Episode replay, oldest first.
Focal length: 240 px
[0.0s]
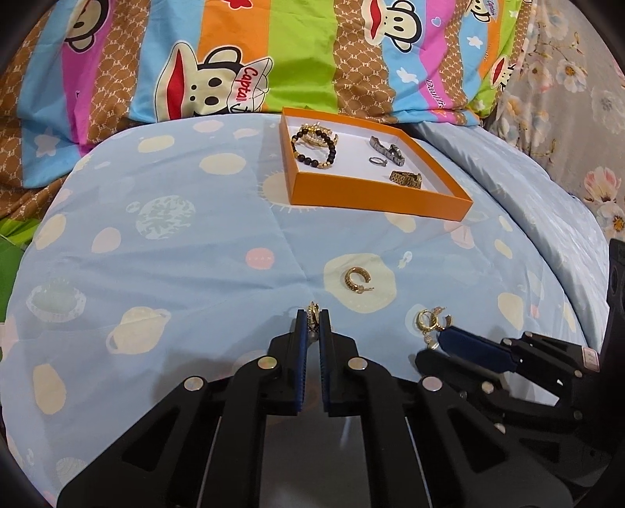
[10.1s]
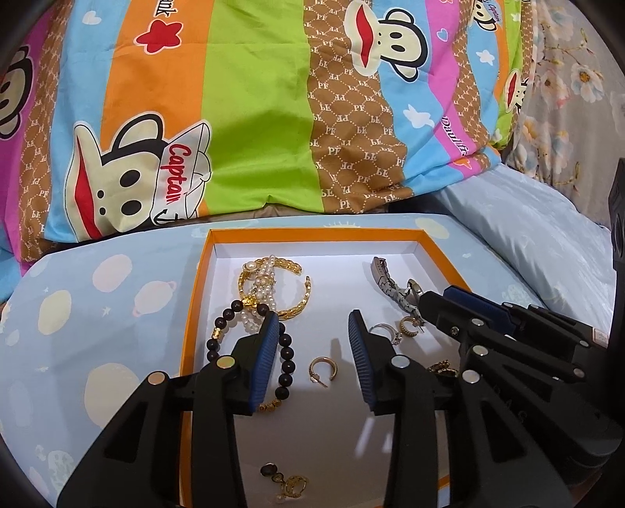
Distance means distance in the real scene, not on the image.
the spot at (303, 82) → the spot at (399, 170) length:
18.6 centimeters
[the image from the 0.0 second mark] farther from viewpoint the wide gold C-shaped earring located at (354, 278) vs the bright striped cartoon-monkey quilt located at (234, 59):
the bright striped cartoon-monkey quilt
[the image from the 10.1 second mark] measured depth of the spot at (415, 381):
6.5 centimeters
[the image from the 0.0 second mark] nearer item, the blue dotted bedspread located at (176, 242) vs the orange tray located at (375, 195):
the blue dotted bedspread
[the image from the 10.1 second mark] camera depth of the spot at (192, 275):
18.3 centimeters
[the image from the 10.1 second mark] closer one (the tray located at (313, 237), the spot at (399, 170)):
the tray located at (313, 237)
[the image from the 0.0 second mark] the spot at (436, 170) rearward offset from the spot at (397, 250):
9.4 centimeters
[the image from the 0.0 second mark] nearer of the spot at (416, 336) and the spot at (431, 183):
the spot at (416, 336)
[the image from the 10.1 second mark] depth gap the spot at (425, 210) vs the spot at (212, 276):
18.2 centimeters
